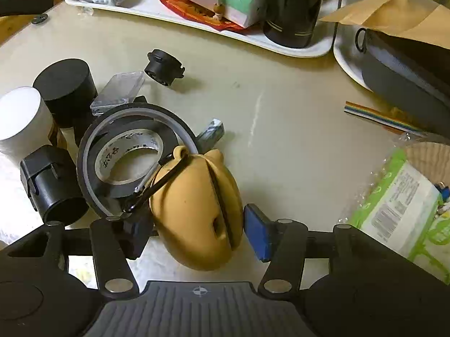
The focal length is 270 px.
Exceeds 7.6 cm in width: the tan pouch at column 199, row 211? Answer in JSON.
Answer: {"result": false}
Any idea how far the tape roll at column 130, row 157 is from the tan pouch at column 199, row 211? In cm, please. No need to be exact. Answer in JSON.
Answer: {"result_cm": 11}
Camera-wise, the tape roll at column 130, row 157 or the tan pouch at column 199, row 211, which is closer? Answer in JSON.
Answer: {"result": "tan pouch"}
